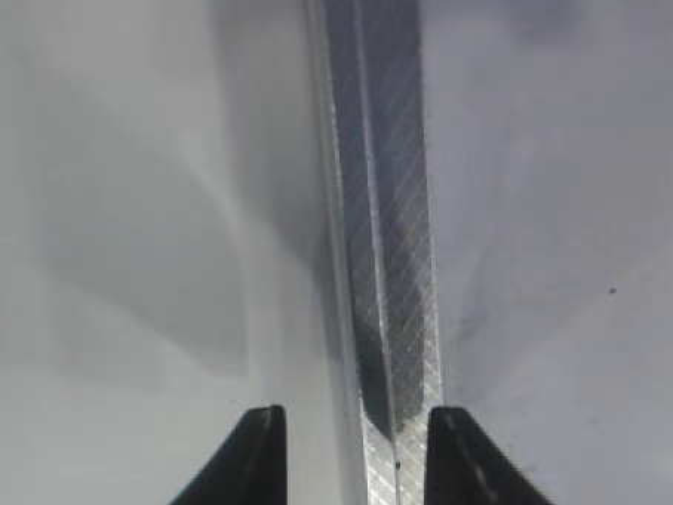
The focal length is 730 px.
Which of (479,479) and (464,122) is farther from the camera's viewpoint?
(464,122)

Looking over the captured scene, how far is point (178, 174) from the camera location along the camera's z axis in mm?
129

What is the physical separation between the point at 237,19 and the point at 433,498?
83 mm

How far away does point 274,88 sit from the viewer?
0.420ft

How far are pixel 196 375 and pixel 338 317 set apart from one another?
0.03 meters

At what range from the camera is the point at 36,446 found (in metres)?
0.14

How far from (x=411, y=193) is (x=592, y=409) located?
6.5cm

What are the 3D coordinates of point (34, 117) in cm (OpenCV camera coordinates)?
(-5.0, -2.2, 12.2)

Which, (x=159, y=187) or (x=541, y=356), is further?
(x=541, y=356)

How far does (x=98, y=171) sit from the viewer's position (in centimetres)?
12.6

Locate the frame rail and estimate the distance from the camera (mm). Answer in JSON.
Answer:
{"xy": [383, 234], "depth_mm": 138}

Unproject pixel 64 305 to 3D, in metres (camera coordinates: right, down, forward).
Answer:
(-0.049, 0.010, 0.131)

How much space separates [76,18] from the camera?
119 millimetres

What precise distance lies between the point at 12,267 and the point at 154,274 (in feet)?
0.08

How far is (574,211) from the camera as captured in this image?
0.474 feet

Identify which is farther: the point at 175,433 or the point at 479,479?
the point at 175,433

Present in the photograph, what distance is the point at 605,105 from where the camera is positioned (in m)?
0.14

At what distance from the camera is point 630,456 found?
164 millimetres
